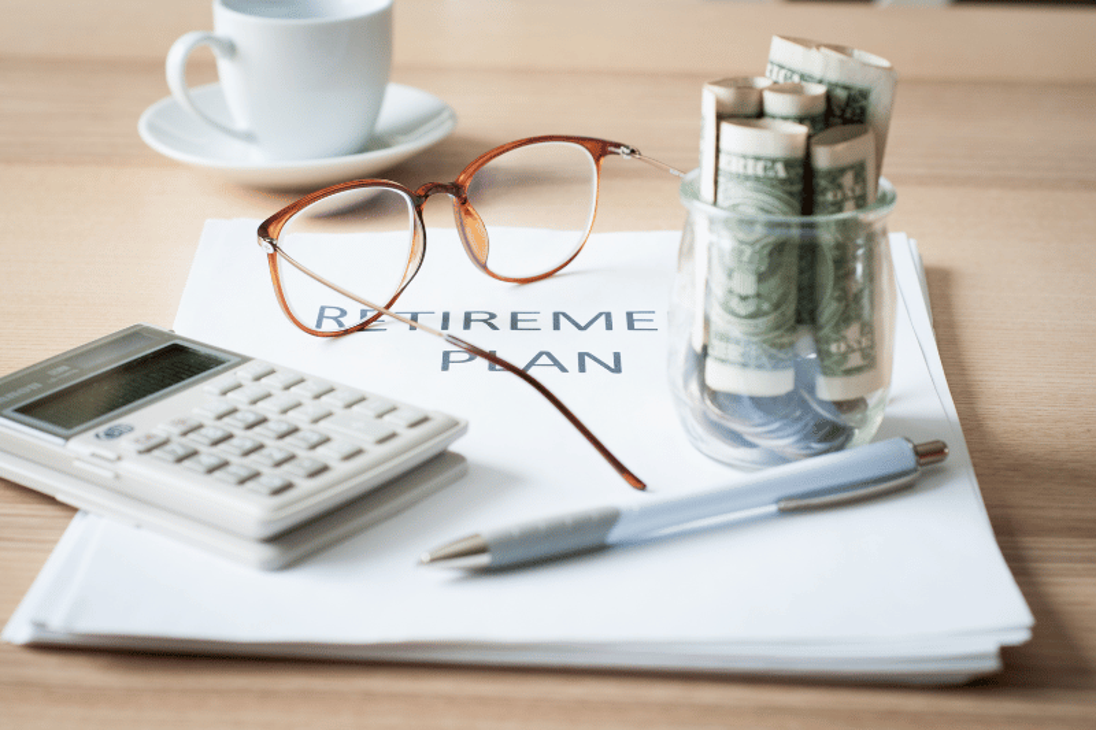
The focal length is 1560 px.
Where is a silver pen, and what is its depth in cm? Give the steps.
Pixel: (707, 504)
Endpoints: (419, 562), (945, 455)
Span in the image = sqrt((945 - 419)^2 + (562 - 455)^2) = 537 px
True span ≈ 12.8 cm
Depth = focal length * true span / span in the image = 1560 * 12.8 / 537 = 37.2 cm
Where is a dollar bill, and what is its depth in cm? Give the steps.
Pixel: (754, 259)
Endpoints: (745, 393), (765, 119)
Span in the image = sqrt((765 - 745)^2 + (393 - 119)^2) = 275 px
True span ≈ 6.5 cm
Depth = focal length * true span / span in the image = 1560 * 6.5 / 275 = 36.9 cm
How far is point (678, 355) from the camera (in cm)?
39.6
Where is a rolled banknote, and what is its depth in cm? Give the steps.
Pixel: (847, 265)
Endpoints: (841, 128), (850, 399)
Span in the image = sqrt((850 - 841)^2 + (399 - 128)^2) = 271 px
True span ≈ 6.5 cm
Depth = focal length * true span / span in the image = 1560 * 6.5 / 271 = 37.4 cm
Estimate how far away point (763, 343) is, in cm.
37.3
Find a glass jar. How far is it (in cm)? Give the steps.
Pixel: (782, 330)
Endpoints: (758, 467), (799, 218)
Span in the image = sqrt((799 - 758)^2 + (467 - 218)^2) = 252 px
True span ≈ 6.1 cm
Depth = focal length * true span / span in the image = 1560 * 6.1 / 252 = 37.8 cm
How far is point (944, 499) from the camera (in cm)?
38.5
